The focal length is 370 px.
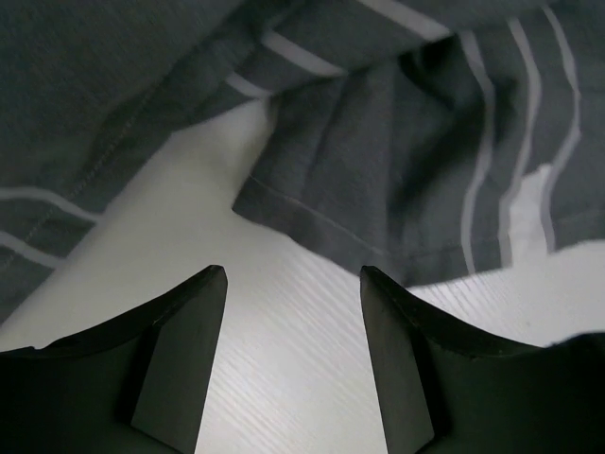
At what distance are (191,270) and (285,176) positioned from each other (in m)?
0.07

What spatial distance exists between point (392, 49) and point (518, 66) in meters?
0.06

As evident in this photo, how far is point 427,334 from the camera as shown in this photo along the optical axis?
0.254ft

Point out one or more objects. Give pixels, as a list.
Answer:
- cloth (397, 160)

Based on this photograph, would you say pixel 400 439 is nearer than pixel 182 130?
Yes

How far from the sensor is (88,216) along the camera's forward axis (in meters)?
0.17

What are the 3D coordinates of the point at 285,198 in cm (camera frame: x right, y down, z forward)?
(-0.9, -1.6, 17.3)

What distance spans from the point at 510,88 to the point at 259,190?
0.12 m

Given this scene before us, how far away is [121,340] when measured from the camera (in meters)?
0.07

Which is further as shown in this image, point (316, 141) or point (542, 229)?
point (542, 229)

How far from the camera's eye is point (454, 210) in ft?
0.61

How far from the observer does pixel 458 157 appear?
17.6 centimetres

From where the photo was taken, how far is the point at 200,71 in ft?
0.49

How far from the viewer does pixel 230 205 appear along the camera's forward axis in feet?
0.62

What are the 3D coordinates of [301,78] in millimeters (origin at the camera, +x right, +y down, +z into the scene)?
(-2, -64, 152)

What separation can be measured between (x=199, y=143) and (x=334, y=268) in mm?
95

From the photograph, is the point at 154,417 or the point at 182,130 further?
the point at 182,130

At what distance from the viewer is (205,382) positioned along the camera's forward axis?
0.12 meters
